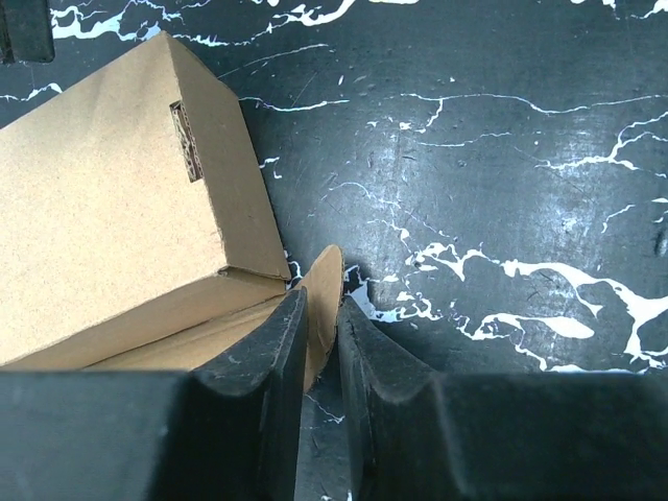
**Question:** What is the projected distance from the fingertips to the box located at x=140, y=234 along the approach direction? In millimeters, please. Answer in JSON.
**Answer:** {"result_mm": 8}

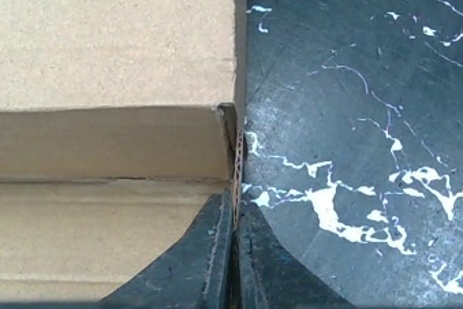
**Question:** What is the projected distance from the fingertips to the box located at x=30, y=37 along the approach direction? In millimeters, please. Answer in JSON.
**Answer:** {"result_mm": 23}

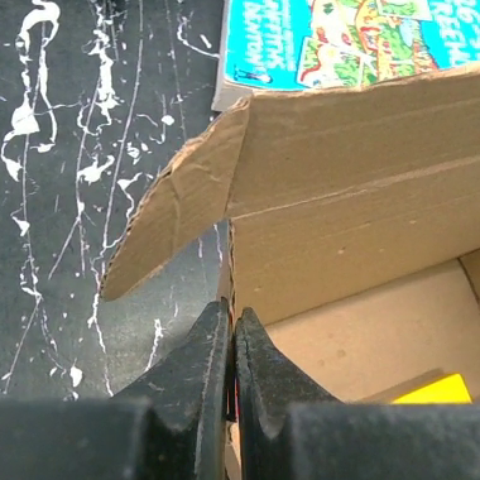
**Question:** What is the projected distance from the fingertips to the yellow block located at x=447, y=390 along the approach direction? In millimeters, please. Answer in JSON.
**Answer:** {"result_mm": 32}

